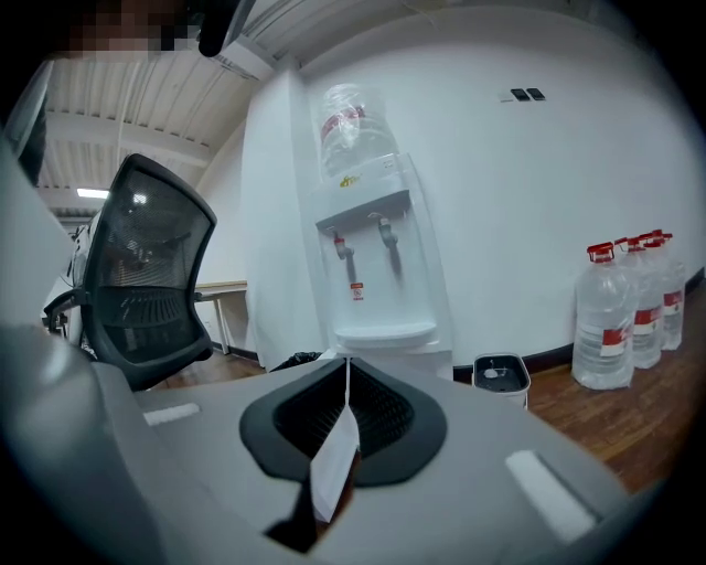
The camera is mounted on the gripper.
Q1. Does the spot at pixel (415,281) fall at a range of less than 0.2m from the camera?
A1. no

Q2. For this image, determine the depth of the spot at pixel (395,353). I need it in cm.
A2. 34cm

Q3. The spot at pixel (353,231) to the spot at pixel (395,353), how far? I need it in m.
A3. 0.30m

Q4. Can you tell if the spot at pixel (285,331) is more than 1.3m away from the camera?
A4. no

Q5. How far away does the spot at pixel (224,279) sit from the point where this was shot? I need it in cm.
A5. 149cm

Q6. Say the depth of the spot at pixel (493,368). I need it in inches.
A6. 18in

